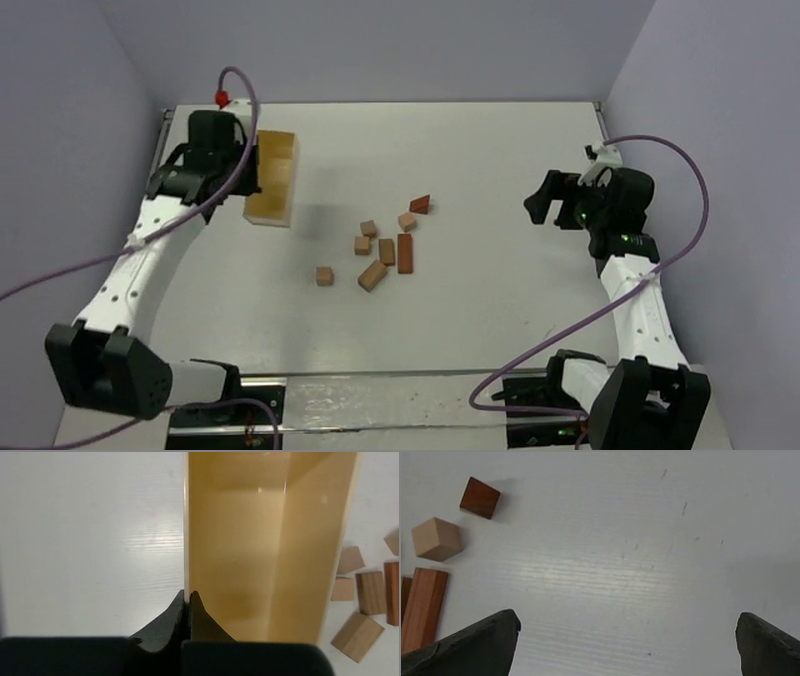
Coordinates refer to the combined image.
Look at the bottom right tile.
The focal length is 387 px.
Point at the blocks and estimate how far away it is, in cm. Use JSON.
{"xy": [436, 539], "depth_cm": 35.6}
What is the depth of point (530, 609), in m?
0.347
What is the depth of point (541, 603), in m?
0.344
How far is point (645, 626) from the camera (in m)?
0.312
